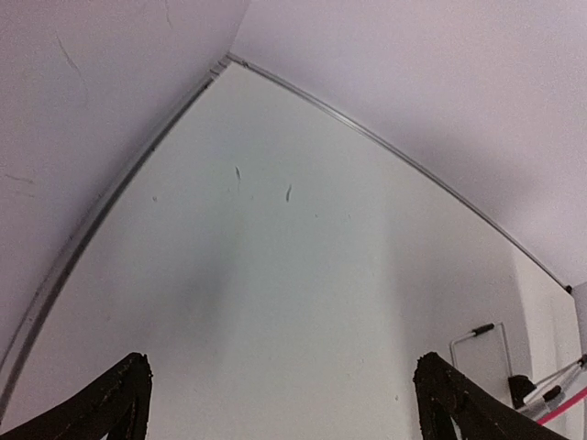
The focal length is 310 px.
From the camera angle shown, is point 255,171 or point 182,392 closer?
point 182,392

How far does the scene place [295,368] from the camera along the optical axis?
263mm

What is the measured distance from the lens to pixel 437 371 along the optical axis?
0.259ft

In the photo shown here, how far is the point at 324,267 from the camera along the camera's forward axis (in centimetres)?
33.2

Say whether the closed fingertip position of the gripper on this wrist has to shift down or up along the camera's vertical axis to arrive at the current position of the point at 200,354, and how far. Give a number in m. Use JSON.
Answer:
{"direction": "down", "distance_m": 0.065}

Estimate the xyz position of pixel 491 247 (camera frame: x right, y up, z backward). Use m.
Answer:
(0.399, -0.065, -0.515)

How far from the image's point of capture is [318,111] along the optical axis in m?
0.476

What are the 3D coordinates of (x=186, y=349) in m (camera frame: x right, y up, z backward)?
(-0.082, -0.112, -0.233)

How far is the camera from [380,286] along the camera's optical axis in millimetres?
351

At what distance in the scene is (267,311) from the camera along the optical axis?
0.280 m

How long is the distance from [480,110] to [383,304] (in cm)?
36.7

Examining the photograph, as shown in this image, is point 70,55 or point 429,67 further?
point 429,67

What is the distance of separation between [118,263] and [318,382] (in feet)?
0.694

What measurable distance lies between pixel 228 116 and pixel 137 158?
5.40 inches

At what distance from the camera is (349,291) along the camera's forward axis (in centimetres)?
32.9

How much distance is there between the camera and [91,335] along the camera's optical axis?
0.204m

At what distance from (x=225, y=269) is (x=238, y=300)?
0.031m

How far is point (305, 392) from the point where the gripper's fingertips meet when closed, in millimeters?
195

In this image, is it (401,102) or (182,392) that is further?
(401,102)

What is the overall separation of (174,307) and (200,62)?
0.979 feet

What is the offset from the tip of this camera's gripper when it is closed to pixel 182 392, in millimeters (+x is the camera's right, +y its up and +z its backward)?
(-83, -91, -120)

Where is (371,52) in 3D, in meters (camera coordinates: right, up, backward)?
(0.132, 0.251, -0.428)

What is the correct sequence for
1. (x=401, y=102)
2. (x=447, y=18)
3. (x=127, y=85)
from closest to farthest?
(x=127, y=85) < (x=447, y=18) < (x=401, y=102)

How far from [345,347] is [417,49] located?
1.391 feet

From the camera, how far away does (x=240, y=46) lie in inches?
18.49

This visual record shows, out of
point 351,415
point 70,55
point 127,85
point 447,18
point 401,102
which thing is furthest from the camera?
point 401,102

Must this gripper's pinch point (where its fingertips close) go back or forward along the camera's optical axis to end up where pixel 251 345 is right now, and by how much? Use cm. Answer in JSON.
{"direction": "forward", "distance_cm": 16.4}
